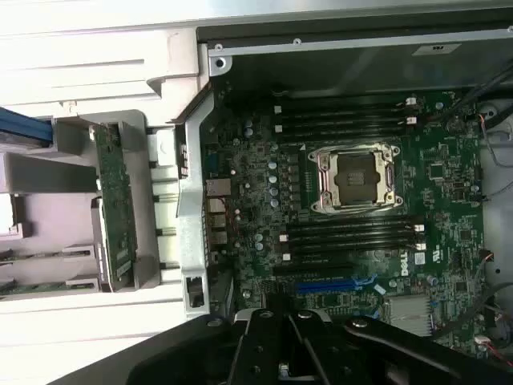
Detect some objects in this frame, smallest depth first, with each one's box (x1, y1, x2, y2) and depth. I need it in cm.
blue plastic part: [0, 107, 53, 142]; 27.2 cm
black RAM slot: [277, 126, 408, 142]; 34.5 cm
black cable: [430, 282, 513, 340]; 34.7 cm
blue plastic part: [296, 274, 377, 294]; 34.8 cm
black cable: [486, 104, 513, 130]; 34.8 cm
silver CPU socket: [308, 143, 403, 214]; 34.8 cm
black RAM slot: [290, 237, 414, 256]; 34.9 cm
green computer motherboard: [202, 91, 484, 336]; 35.0 cm
black RAM slot: [272, 262, 354, 276]; 35.0 cm
black RAM slot: [289, 228, 415, 248]; 35.0 cm

